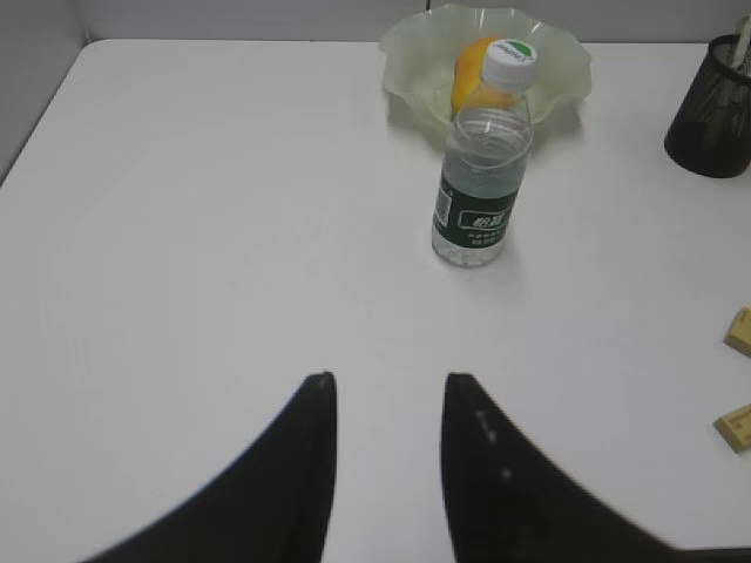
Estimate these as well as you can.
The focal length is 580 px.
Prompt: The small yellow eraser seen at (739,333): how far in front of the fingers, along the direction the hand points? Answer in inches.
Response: 10.3

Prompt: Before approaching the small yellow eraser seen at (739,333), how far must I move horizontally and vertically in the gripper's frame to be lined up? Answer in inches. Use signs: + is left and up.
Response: [-9.8, -4.6]

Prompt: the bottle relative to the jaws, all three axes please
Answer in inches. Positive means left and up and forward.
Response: [-2.7, 0.5, 10.8]

